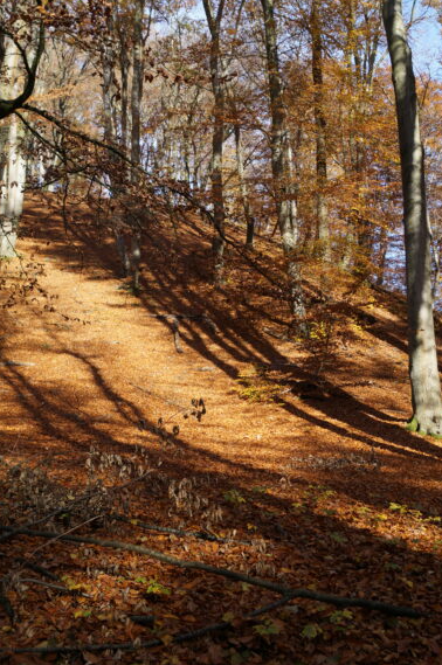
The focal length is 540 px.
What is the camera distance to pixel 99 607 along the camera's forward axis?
335cm

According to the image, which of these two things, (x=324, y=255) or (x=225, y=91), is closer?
(x=324, y=255)

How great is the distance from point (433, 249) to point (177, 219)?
75.4ft

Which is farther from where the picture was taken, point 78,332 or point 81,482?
point 78,332

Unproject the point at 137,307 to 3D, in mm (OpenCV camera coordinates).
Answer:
(-2746, -824, 17777)

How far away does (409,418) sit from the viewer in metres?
10.6

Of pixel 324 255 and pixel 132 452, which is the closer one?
pixel 132 452

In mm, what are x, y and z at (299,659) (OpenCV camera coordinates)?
(421, 1743, 3012)

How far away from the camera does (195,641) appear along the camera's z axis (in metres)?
3.13

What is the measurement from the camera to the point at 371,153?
19.3m

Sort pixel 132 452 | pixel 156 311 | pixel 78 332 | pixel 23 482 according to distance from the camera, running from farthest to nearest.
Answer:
1. pixel 156 311
2. pixel 78 332
3. pixel 132 452
4. pixel 23 482

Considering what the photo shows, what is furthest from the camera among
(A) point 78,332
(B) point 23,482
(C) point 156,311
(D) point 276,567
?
(C) point 156,311

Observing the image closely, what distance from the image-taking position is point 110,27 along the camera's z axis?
542 cm

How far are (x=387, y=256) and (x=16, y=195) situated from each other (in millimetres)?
18906

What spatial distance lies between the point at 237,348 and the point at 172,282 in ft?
19.5

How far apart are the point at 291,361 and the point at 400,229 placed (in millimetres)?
15050

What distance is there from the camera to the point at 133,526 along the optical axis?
14.7 ft

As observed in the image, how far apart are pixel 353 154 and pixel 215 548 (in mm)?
18855

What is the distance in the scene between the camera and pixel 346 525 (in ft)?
16.3

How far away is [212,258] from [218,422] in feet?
36.0

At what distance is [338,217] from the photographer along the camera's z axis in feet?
65.0

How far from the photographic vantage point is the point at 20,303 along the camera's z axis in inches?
602

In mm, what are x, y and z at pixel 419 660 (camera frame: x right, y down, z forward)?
(1066, 1762, 3039)
